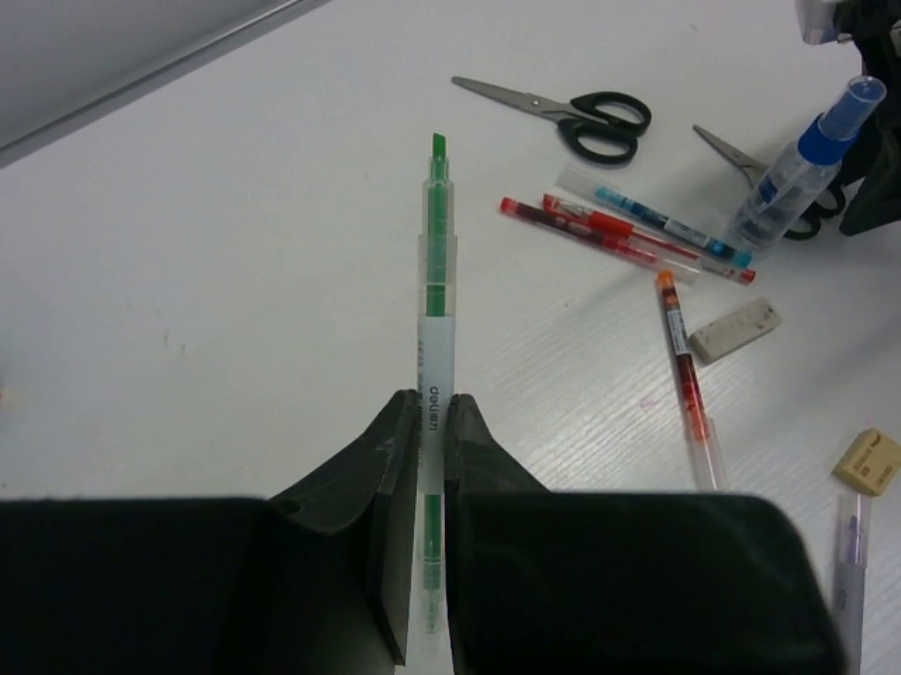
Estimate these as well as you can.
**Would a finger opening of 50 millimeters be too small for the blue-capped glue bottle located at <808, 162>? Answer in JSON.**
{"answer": false}

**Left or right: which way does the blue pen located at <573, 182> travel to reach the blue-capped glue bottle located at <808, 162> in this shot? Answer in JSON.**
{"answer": "right"}

